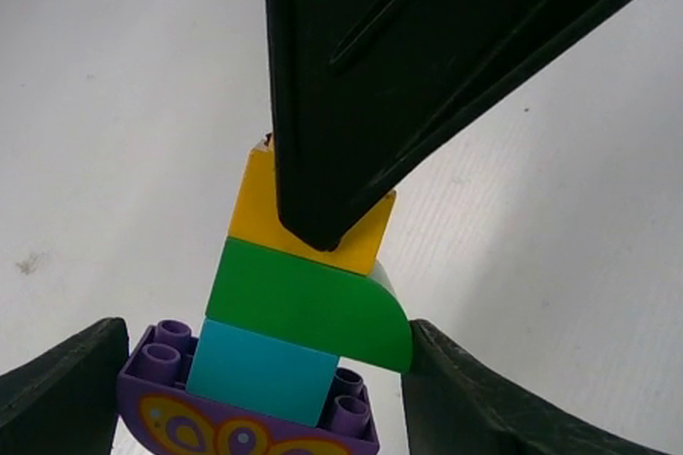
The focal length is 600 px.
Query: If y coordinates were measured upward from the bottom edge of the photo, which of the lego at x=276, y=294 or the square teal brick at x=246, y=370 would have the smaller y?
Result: the square teal brick
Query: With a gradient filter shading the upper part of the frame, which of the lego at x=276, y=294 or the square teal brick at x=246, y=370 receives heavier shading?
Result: the lego
